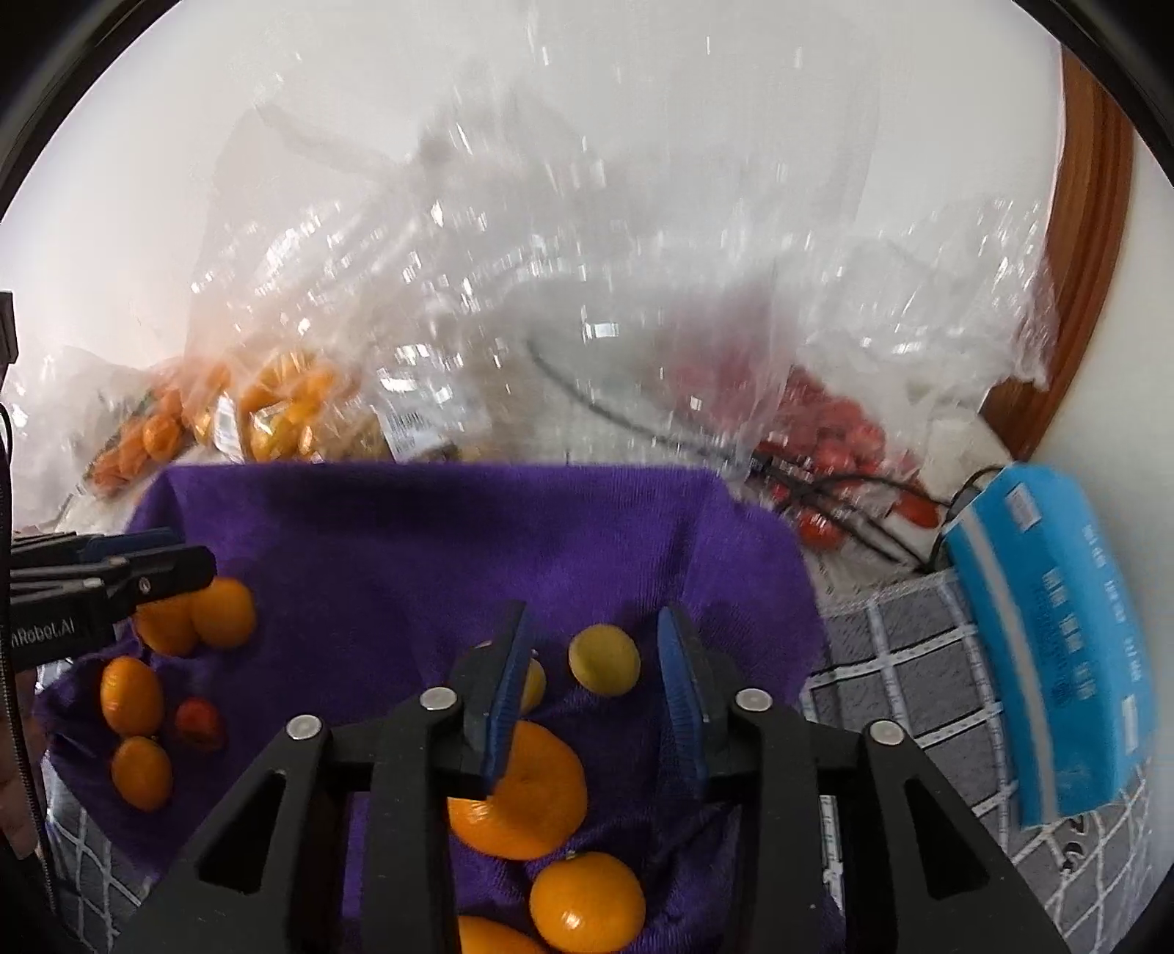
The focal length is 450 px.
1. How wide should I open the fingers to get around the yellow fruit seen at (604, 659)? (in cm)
2.3
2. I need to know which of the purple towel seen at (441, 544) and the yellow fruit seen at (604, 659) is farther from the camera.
purple towel
